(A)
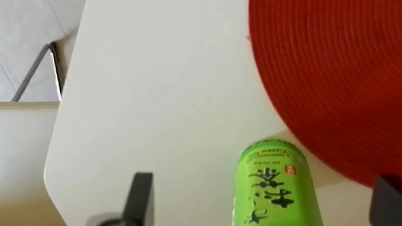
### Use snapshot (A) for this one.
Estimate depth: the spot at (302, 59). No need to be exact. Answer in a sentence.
The range from the camera to the spot at (302, 59) is 0.35 meters.

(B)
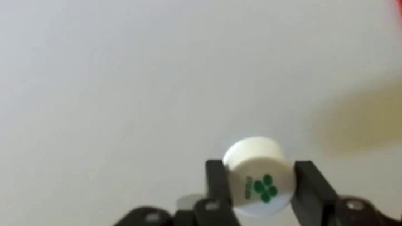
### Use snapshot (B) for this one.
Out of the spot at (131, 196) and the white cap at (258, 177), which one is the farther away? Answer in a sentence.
Of the spot at (131, 196) and the white cap at (258, 177), the one with the larger depth is the spot at (131, 196).

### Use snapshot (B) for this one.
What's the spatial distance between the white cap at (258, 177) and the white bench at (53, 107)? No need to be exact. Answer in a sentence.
The straight-line distance between the white cap at (258, 177) and the white bench at (53, 107) is 0.10 meters.

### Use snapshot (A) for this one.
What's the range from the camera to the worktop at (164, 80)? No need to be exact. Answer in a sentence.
The photo places the worktop at (164, 80) at a depth of 0.38 meters.

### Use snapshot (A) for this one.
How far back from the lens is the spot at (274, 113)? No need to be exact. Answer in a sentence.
The range from the camera to the spot at (274, 113) is 0.37 meters.

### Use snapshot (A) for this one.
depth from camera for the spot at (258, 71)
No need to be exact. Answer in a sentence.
The camera is separated from the spot at (258, 71) by 0.36 meters.

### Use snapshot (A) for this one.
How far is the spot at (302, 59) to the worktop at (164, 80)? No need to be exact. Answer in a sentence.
The straight-line distance between the spot at (302, 59) and the worktop at (164, 80) is 0.12 meters.

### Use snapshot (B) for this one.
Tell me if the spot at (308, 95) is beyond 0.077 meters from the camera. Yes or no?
Yes

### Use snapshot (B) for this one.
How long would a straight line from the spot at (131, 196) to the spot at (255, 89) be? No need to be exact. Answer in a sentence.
In the real scene, the spot at (131, 196) and the spot at (255, 89) are separated by 0.08 meters, point to point.

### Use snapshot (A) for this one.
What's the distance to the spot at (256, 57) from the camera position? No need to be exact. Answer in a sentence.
Relative to the camera, the spot at (256, 57) sits at a depth of 0.36 meters.

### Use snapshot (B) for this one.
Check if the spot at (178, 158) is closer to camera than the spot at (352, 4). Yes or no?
No

